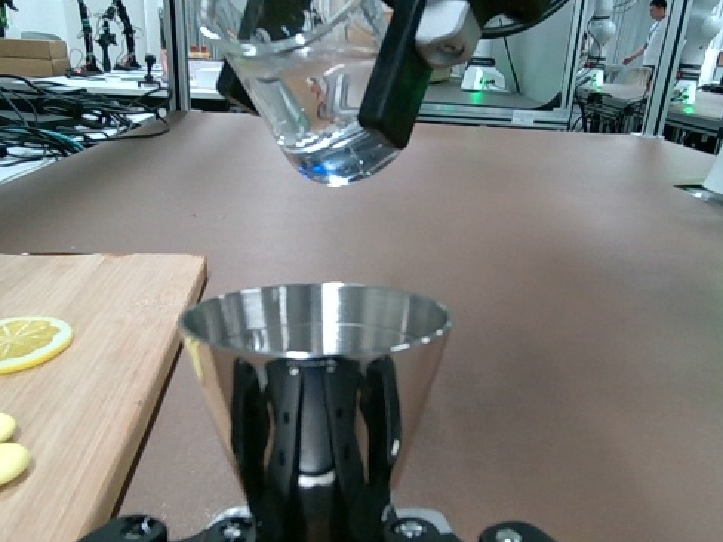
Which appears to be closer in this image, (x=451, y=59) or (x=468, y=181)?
(x=451, y=59)

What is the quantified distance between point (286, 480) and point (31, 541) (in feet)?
0.49

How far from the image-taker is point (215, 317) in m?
0.13

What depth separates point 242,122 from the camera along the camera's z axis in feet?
4.15

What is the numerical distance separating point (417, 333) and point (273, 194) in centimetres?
59.4

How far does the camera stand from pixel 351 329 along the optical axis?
14.3 cm

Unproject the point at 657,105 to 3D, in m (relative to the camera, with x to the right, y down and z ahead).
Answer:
(0.731, -0.408, 1.387)

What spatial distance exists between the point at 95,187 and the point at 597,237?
22.91 inches

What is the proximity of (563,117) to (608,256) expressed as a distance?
159.6 centimetres

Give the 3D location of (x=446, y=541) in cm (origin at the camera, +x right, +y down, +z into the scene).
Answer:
(1.7, 5.4, 11.4)

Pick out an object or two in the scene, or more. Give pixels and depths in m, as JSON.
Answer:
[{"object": "cup", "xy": [304, 58], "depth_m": 0.210}]

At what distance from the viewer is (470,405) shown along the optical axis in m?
0.31

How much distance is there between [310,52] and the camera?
0.21 m

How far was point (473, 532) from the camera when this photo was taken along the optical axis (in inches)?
8.97

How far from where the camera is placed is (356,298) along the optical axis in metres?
0.15

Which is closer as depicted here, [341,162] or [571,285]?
[341,162]

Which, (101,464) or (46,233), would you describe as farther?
(46,233)

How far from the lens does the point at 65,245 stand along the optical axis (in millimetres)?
505
